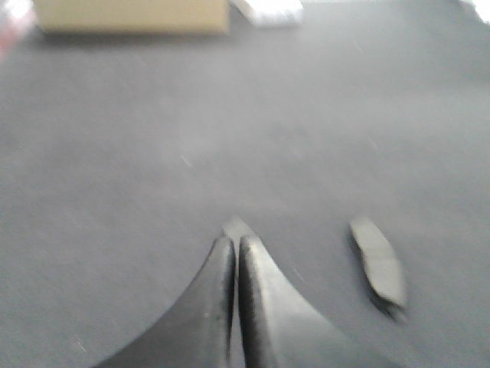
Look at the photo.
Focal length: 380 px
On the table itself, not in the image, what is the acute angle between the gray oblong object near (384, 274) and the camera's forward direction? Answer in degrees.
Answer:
5
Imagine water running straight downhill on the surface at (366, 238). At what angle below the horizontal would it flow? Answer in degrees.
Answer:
0
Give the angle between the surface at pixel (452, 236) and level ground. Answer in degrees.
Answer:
0
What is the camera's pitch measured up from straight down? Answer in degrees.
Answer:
51
